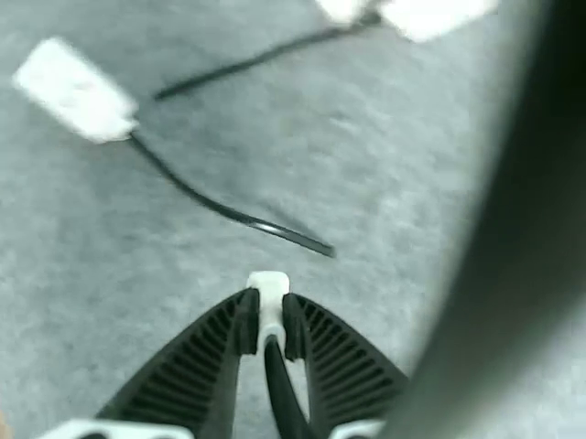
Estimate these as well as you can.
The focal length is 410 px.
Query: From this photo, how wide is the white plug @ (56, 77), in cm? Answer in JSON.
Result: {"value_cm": 3.3}
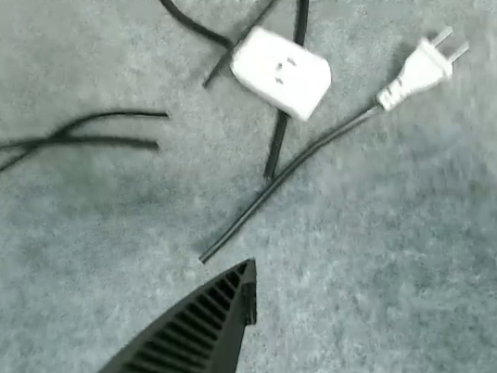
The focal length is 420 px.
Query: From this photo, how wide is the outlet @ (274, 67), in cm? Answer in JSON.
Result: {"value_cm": 3.2}
